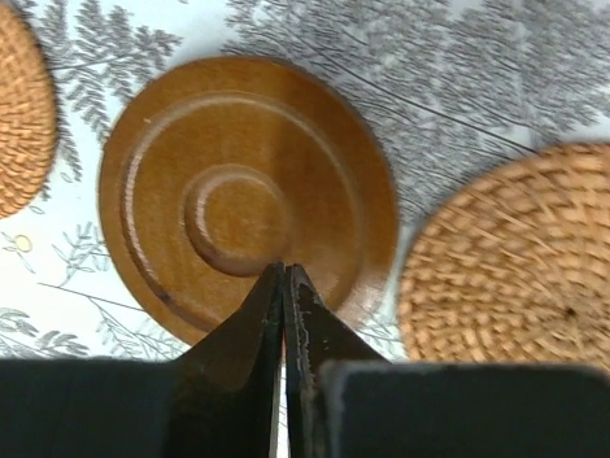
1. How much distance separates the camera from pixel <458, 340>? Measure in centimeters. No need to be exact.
17 centimeters
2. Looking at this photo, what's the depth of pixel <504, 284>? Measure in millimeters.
161 millimeters
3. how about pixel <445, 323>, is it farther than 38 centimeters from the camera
No
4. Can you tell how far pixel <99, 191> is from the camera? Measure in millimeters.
184 millimeters
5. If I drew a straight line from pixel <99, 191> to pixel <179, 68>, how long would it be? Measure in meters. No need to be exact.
0.06 meters
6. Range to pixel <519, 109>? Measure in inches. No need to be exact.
6 inches
